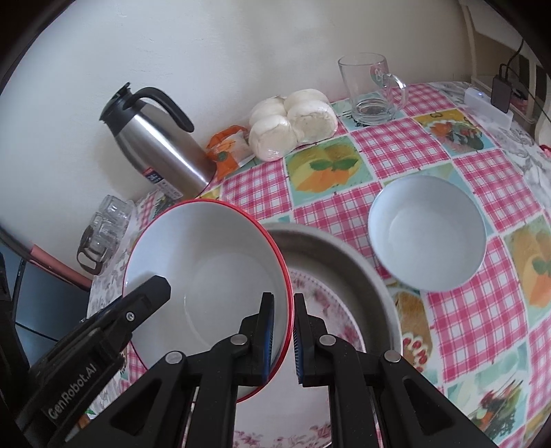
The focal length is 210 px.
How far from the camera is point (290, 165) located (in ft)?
1.058

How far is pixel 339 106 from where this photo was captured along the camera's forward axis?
0.358 m

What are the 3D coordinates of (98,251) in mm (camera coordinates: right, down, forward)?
(-572, 28, 487)

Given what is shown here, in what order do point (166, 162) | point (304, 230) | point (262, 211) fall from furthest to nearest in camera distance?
point (166, 162) → point (262, 211) → point (304, 230)

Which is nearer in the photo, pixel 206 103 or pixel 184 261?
pixel 184 261

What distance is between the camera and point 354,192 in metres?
0.255

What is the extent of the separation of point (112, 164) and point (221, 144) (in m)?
0.404

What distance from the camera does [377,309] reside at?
0.453 ft

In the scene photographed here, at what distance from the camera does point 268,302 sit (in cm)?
10.4

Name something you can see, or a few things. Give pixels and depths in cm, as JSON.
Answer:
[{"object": "grey metal basin", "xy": [348, 255], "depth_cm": 16.2}]

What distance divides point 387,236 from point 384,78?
0.247m

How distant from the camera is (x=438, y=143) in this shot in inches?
8.86

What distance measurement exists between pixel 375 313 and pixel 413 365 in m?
0.082

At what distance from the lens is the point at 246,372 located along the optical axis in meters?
0.066

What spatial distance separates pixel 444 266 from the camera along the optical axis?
14.8 centimetres

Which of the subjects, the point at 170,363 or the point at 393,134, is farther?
the point at 393,134

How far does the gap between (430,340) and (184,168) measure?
45.5cm

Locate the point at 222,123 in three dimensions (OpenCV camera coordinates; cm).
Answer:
(-13.7, -28.8, 44.0)
